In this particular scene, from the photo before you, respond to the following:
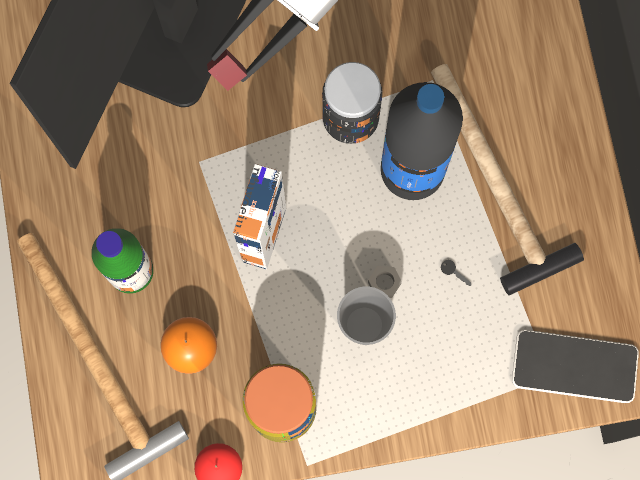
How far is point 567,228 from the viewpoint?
1756 mm

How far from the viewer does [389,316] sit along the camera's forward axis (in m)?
1.673

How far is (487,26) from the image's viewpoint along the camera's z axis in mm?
1816

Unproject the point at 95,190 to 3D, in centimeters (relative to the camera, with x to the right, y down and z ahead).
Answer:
(-30.4, -6.7, 177.0)

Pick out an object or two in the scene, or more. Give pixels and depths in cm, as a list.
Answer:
- box (260, 216): 156.2 cm
- hammer (508, 202): 173.8 cm

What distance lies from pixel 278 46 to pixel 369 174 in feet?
0.914

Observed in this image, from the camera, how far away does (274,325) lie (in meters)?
1.731

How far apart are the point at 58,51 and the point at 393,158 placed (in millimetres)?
438

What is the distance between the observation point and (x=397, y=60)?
5.927 ft

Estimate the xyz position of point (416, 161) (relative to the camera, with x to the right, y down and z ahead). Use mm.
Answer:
(116, -95, 1576)

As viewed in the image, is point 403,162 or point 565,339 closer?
point 403,162

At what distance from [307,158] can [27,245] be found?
39.1 cm

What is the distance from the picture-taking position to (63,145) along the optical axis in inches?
61.76

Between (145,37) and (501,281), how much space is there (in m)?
0.590

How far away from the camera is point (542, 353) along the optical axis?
1713 mm

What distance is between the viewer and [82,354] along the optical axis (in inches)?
67.03

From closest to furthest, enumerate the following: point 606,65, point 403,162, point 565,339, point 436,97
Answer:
1. point 436,97
2. point 403,162
3. point 565,339
4. point 606,65

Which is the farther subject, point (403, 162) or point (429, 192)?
point (429, 192)
